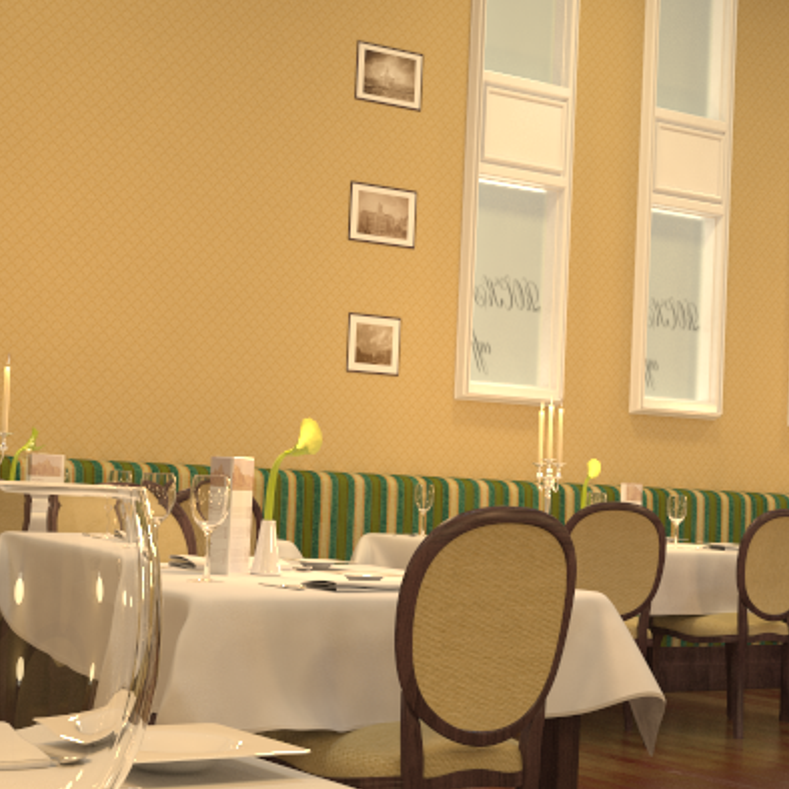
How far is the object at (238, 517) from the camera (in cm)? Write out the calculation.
Opposite edges: (233, 457), (232, 575)
True size ≈ 27.9 cm
Apparent size = √((233 - 232)² + (575 - 457)²) = 118 px
Focal length ≈ 1780 px
Depth = focal length · true size / apparent size = 1780 · 27.9 / 118 = 420.9 cm
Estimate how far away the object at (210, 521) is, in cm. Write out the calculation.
Opposite edges: (210, 474), (210, 579)
True size ≈ 22.6 cm
Apparent size = 579 - 474 = 105 px
Depth = focal length · true size / apparent size = 1780 · 22.6 / 105 = 383.1 cm
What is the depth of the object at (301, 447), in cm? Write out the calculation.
Opposite edges: (308, 418), (258, 574)
True size ≈ 38.6 cm
Apparent size = √((308 - 258)² + (574 - 418)²) = 164 px
Depth = focal length · true size / apparent size = 1780 · 38.6 / 164 = 419.0 cm
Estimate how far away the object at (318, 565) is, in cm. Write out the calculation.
Opposite edges: (281, 566), (355, 565)
True size ≈ 19.2 cm
Apparent size = √((355 - 281)² + (566 - 565)²) = 74 px
Depth = focal length · true size / apparent size = 1780 · 19.2 / 74 = 461.8 cm
